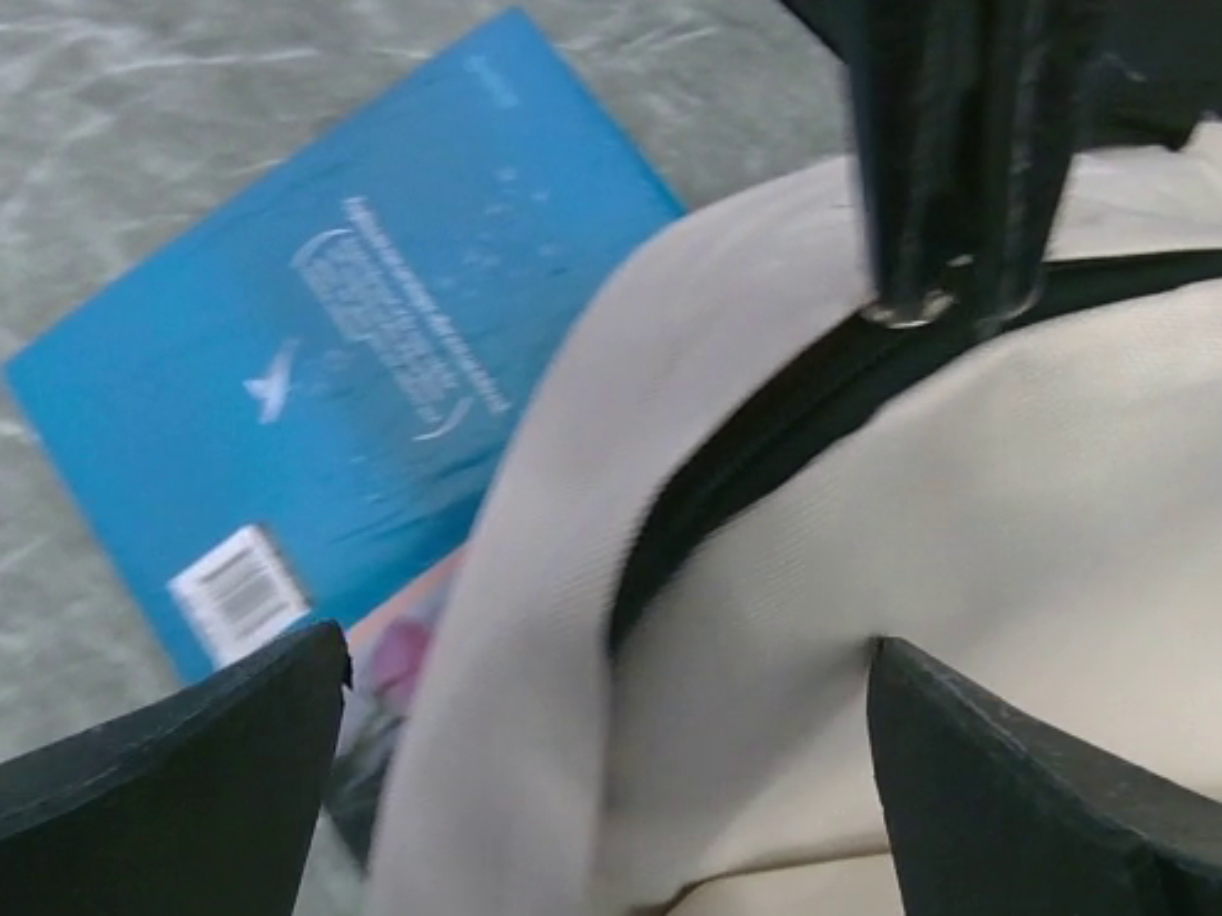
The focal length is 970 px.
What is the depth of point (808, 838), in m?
0.22
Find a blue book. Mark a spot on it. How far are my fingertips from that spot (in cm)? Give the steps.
Where the fingertips would meet: at (604, 659), depth ≈ 14.9 cm
Blue book: at (277, 416), depth ≈ 30.9 cm
Ahead = object depth - fingertip depth = 30.9 - 14.9 = 16.0 cm
Right of the fingertips ≈ -11.1 cm
Down from the fingertips ≈ -5.9 cm
Total distance = √(ahead² + right² + down²) = √(16.0² + (-11.1)² + (-5.9)²) = 20.3 cm
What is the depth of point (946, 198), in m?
0.07
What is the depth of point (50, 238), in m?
0.36
